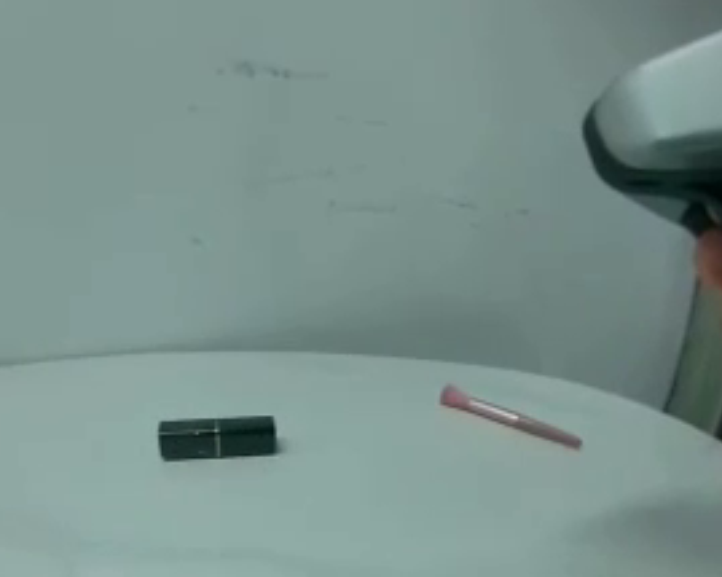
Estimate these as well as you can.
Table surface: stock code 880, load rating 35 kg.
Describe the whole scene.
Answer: A dark, lipstick-like case and a slim pink makeup brush lie apart on a pale table with a curved edge. Behind them is a plain, greyish wall with dark scuff marks. A blurry grey and black object juts in from the upper right, with what looks like a fingertip beneath it.
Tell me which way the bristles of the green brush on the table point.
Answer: The brush is pink rather than green, and its bristles point to the left.
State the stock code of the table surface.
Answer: The stock code of the table surface is 880.
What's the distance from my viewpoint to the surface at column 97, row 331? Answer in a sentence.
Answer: The distance from the camera to the surface at column 97, row 331 is 39.8cm.
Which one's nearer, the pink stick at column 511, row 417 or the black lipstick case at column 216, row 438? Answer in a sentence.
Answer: Looking at the pink stick at column 511, row 417 and the black lipstick case at column 216, row 438, what sits nearer the lens is the black lipstick case.
